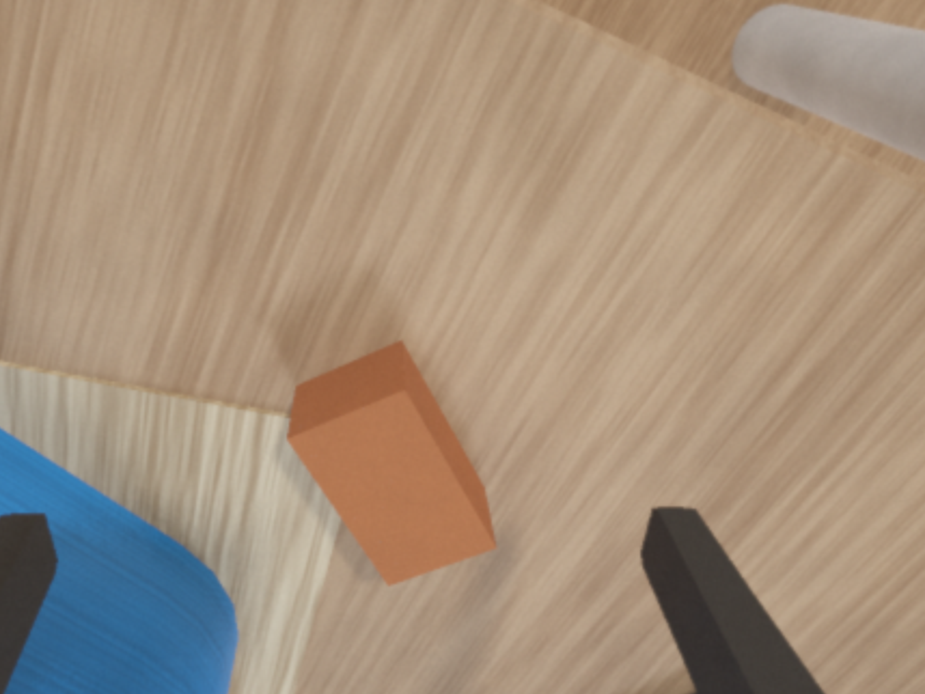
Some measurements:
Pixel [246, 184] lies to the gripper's left.
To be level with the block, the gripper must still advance 30 millimetres.
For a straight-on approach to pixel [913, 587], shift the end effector 149 millimetres right and 68 millimetres down.
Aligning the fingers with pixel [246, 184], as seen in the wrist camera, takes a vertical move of 42 millimetres up.
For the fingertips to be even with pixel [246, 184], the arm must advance 52 millimetres.
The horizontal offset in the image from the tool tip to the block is 8 millimetres right.
